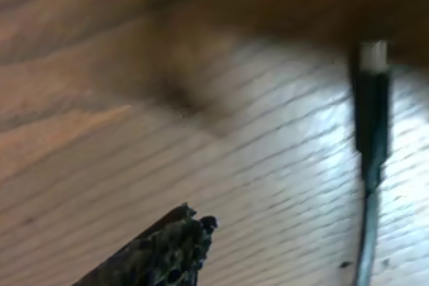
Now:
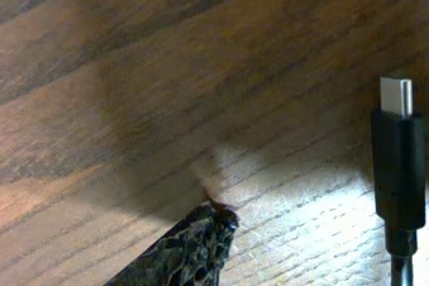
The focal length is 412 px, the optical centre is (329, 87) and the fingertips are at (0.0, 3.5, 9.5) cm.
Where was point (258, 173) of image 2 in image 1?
[260, 119]
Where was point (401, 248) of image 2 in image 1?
[371, 174]
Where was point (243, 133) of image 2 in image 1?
[251, 83]
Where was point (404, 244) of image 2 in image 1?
[373, 171]
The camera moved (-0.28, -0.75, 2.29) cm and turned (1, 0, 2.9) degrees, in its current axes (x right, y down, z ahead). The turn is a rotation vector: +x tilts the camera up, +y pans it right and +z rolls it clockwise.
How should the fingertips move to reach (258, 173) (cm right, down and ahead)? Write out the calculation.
Match in image 1: (260, 119)
Lens distortion: small
Without the rotation = (260, 119) rotated by (-1, 0, -2.9) degrees = (262, 130)
Parallax in y = 130 − 173 = -43 px
Pixels from centre = 130 − 87 = 43 px
Depth = (focal length × move down − pixels from centre × move ahead) / parallax = (412 × (-0.75) − 43 × 2.29) / (-43) = (-309 − 98.47) / (-43) = -407.47 / (-43) = 9.5 cm
Right of the camera = (x − centre x) × depth / focal length = (258 − 329) × 9.5 / 412 = -1.6 cm
Down from the camera = (y − centre y) × depth / focal length = (173 − 87) × 9.5 / 412 = 2.0 cm
Offset = (right, down, depth) − fingertips = (-1.6, 2.0, 9.5) − (0.0, 3.5, 9.5) = (-1.6, -1.5, 0.0) cm
Between the fingers? maybe
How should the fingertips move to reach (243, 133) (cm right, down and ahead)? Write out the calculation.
Match in image 1: (251, 83)
Lens distortion: small
Without the rotation = (251, 83) rotated by (-1, 0, -2.9) degrees = (251, 94)
Parallax in y = 94 − 133 = -39 px
Pixels from centre = 94 − 87 = 7 px
Depth = (focal length × move down − pixels from centre × move ahead) / parallax = (412 × (-0.75) − 7 × 2.29) / (-39) = (-309 − 16.03) / (-39) = -325.03 / (-39) = 8.3 cm
Right of the camera = (x − centre x) × depth / focal length = (243 − 329) × 8.3 / 412 = -1.7 cm
Down from the camera = (y − centre y) × depth / focal length = (133 − 87) × 8.3 / 412 = 0.9 cm
Offset = (right, down, depth) − fingertips = (-1.7, 0.9, 8.3) − (0.0, 3.5, 9.5) = (-1.7, -2.6, -1.2) cm
Between the fingers? no
